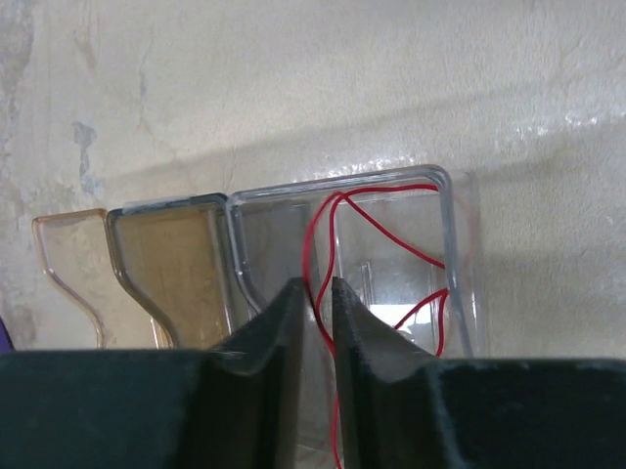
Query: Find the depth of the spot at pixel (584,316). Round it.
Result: That's 6 in.
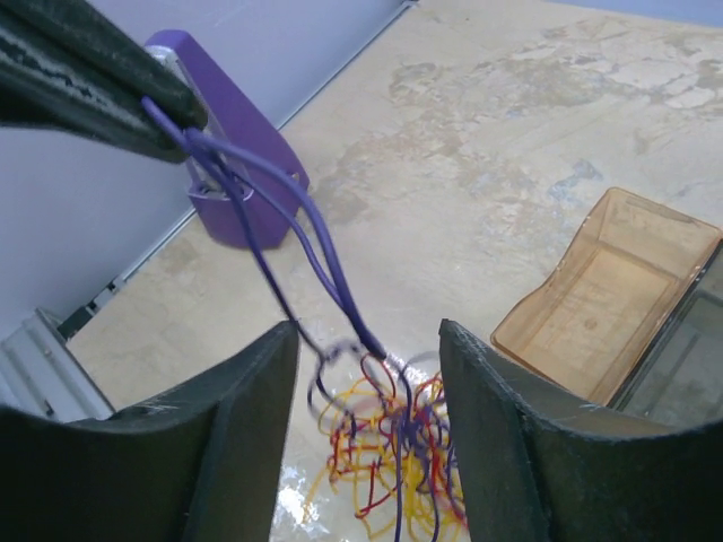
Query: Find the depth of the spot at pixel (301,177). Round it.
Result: That's 19 in.
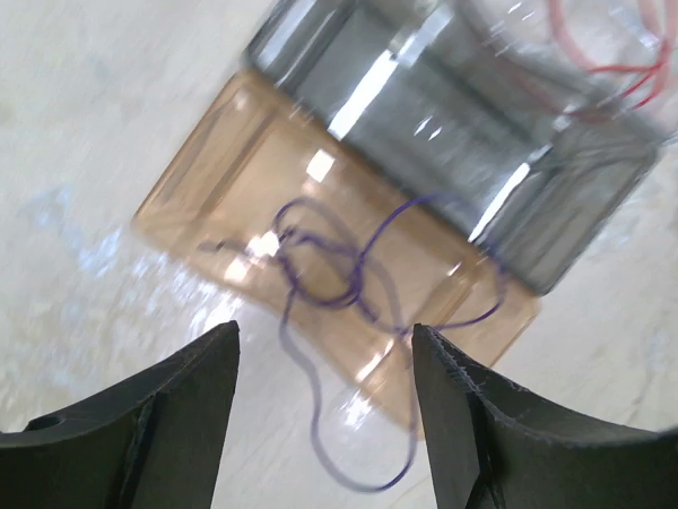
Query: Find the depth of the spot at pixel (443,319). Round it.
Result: That's 10 in.
